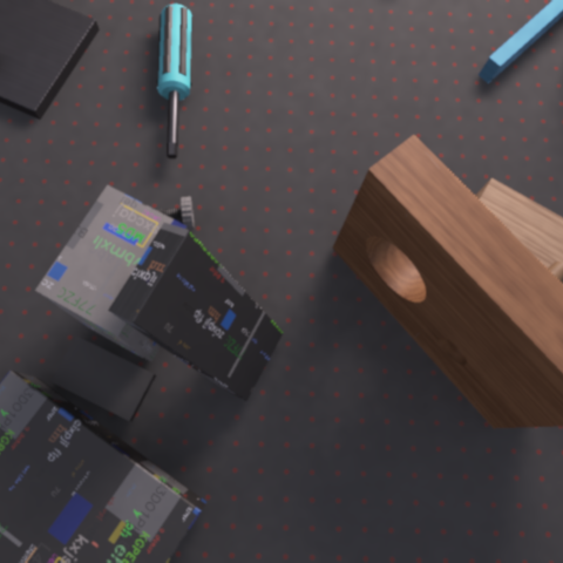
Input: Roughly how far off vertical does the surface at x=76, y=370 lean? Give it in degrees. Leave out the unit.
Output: 90
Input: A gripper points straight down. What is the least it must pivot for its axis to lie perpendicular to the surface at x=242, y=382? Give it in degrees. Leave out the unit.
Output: 62
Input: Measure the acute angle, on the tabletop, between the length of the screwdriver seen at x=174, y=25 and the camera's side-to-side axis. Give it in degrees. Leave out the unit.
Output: 88
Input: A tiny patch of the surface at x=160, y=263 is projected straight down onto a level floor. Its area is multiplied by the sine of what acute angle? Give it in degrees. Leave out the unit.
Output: 63
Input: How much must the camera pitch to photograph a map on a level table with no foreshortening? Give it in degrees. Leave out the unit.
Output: 17
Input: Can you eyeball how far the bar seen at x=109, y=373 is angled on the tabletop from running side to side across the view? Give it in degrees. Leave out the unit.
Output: 25
